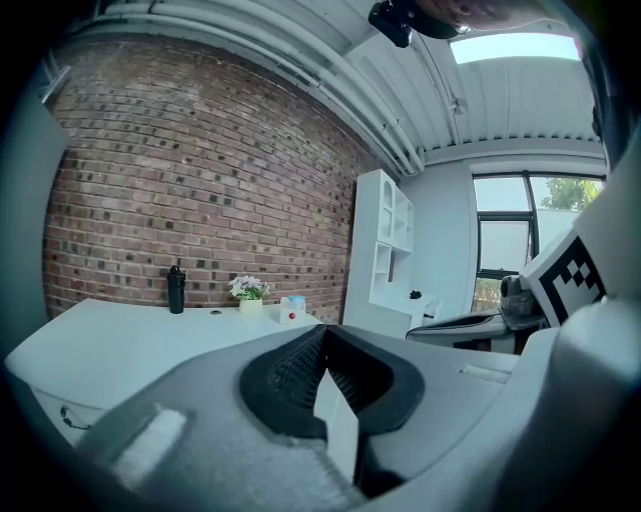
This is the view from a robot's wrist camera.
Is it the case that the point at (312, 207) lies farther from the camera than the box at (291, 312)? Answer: Yes
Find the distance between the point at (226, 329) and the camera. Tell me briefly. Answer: Roughly 0.518 m.
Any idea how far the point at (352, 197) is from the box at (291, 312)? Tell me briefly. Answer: They're about 1.184 m apart.
